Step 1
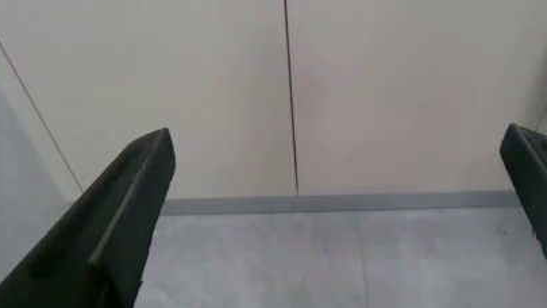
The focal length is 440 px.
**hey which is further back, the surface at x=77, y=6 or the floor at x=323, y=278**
floor at x=323, y=278

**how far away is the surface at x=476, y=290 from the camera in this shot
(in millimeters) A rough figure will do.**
833

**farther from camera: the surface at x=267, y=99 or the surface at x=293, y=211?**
surface at x=293, y=211

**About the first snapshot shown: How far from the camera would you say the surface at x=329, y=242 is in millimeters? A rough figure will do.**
944

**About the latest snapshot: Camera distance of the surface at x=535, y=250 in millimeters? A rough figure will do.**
875

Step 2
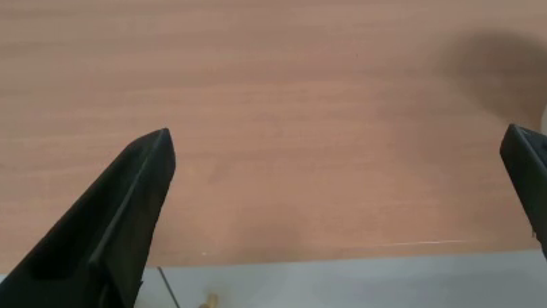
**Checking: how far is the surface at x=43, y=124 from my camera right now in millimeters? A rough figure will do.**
519

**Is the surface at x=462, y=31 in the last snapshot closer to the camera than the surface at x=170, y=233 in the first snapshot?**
yes

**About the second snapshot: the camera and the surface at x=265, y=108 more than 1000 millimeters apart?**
no

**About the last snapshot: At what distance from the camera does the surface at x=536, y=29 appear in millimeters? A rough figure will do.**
601

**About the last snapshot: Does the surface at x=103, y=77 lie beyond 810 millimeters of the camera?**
no

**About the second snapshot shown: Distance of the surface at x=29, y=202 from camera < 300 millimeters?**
no

